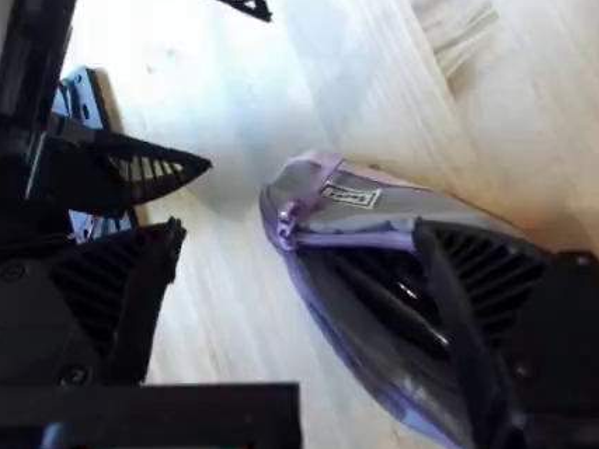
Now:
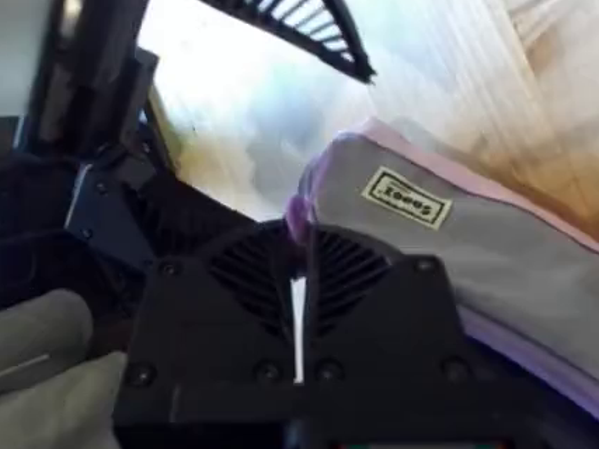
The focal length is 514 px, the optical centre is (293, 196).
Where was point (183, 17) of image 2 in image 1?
[150, 49]
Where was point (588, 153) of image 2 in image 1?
[496, 162]
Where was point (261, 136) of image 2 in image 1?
[219, 154]
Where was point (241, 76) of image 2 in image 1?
[203, 101]
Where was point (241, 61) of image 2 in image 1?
[204, 87]
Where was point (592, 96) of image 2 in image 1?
[498, 116]
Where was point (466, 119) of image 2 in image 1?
[400, 136]
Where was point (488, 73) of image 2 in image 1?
[417, 98]
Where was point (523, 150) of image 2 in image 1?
[446, 161]
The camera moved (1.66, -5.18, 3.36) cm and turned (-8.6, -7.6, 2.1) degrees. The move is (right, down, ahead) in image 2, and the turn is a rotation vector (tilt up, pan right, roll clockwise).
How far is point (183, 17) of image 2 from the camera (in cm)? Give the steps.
In image 1: (150, 49)
Lens distortion: small
With the camera's turn undone = (150, 49) rotated by (8.6, 7.6, -2.1) degrees = (209, -29)
Shift in y = -29 − 17 = -46 px
Pixels from centre = -29 − 196 = -225 px
Depth = (focal length × move down − pixels from centre × move ahead) / shift = (514 × (-5.18) − (-225) × 3.36) / (-46) = (-2662.52 − (-756)) / (-46) = -1906.52 / (-46) = 41.4 cm
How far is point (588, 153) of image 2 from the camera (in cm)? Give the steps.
In image 1: (496, 162)
Lens distortion: small
With the camera's turn undone = (496, 162) rotated by (8.6, 7.6, -2.1) degrees = (583, 69)
Shift in y = 69 − 153 = -84 px
Pixels from centre = 69 − 196 = -127 px
Depth = (focal length × move down − pixels from centre × move ahead) / shift = (514 × (-5.18) − (-127) × 3.36) / (-84) = (-2662.52 − (-426.72)) / (-84) = -2235.8 / (-84) = 26.6 cm
